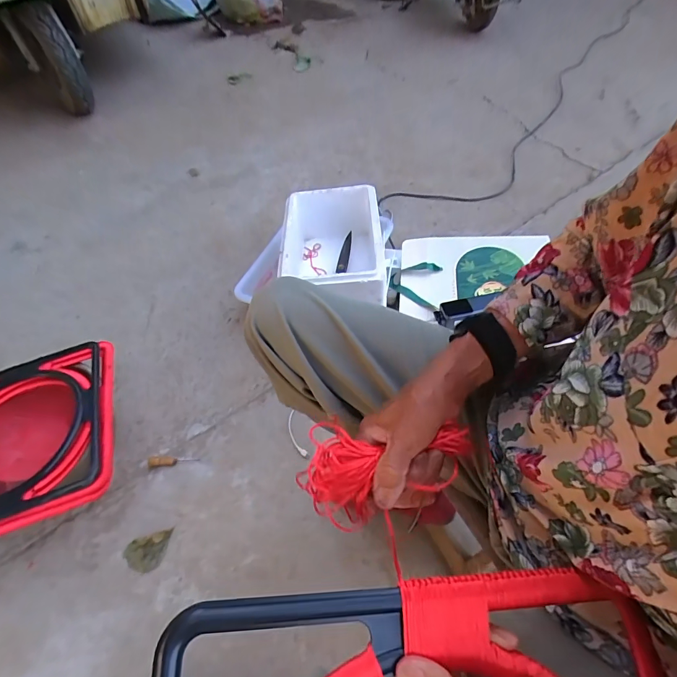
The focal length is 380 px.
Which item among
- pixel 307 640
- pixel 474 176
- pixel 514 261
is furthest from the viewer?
pixel 474 176

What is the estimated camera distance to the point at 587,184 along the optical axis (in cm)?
121.0

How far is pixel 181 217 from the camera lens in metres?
1.33

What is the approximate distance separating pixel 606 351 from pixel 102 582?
0.84 meters

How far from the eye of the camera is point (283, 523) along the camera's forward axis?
71.7 cm

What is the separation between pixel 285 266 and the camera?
0.79m

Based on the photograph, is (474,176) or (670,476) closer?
(670,476)

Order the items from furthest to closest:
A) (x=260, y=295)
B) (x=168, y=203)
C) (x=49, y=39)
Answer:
(x=49, y=39) → (x=168, y=203) → (x=260, y=295)

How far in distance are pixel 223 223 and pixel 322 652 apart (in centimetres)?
126.1

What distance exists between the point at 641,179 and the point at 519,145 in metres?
1.28

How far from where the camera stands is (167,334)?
1027mm

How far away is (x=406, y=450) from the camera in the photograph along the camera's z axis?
307 millimetres

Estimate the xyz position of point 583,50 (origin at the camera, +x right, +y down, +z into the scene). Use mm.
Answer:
(1181, -1391, 1852)

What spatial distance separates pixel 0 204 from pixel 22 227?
207mm

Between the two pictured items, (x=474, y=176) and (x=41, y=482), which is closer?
(x=41, y=482)

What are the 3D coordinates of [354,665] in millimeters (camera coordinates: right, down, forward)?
(9, 197, 226)

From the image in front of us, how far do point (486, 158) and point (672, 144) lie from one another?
117.3cm

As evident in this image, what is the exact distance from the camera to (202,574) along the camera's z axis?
65.3 centimetres

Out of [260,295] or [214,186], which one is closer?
[260,295]

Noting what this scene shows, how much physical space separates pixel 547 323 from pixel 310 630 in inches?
23.88

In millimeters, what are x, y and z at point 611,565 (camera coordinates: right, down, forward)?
(169, 141, 233)

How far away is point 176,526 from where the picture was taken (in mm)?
720

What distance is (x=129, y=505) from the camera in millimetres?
766
